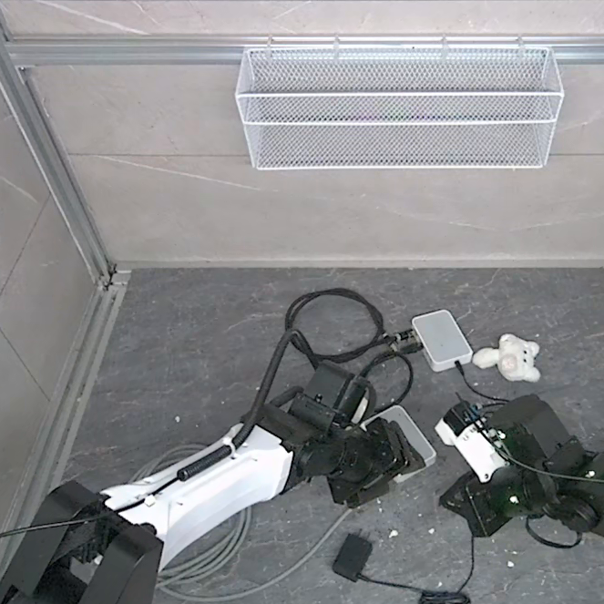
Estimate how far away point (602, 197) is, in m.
1.160
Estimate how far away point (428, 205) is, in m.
1.177
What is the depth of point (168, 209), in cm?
117.6
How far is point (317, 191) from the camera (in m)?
1.155
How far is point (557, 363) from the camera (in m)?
1.099
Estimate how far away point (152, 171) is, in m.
1.110
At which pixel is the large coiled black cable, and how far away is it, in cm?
(312, 295), 118.7 cm
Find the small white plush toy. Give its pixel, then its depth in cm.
(513, 357), 105.2 cm
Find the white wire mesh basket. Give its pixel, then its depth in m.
(397, 116), 0.963 m
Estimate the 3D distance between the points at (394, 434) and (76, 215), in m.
0.721
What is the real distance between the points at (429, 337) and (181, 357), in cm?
41.4
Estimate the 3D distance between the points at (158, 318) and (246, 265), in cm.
19.0
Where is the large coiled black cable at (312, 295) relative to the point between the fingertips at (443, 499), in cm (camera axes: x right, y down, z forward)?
-20.8, -27.6, 33.2
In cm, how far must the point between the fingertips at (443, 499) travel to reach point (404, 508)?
9.6
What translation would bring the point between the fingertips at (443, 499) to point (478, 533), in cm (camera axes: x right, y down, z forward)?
3.3, 1.2, -9.9
